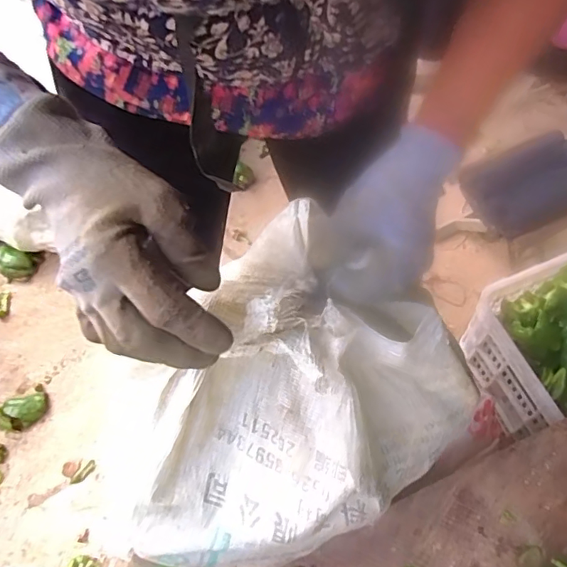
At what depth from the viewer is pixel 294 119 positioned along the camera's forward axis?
1.643 ft

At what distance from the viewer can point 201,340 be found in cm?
28.2

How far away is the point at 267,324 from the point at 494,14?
0.25 m

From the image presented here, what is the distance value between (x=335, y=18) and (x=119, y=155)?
19.6 centimetres

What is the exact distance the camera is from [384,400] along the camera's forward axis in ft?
1.39

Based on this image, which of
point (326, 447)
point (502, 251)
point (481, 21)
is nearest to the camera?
point (481, 21)

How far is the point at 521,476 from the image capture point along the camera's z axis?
0.63 m

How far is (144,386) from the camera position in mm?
1111

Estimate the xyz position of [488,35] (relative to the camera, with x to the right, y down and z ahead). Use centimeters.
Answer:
(13.8, -16.5, 32.5)

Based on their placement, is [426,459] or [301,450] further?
[426,459]

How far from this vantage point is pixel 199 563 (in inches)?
20.11

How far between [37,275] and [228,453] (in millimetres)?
999

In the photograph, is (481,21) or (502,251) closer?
(481,21)

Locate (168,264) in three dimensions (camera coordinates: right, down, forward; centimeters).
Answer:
(-6.4, -1.0, 29.2)

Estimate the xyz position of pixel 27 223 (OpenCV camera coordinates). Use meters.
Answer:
(-0.562, -0.132, 1.177)

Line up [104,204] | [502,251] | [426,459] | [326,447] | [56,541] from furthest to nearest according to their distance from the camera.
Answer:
[502,251] → [56,541] → [426,459] → [326,447] → [104,204]

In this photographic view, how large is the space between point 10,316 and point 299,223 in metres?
1.08

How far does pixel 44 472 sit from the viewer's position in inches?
40.08

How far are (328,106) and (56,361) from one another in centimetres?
93.0

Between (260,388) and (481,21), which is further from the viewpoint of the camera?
(260,388)

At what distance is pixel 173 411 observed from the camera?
1.383 feet

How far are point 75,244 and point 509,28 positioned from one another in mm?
298

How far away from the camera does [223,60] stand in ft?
1.29
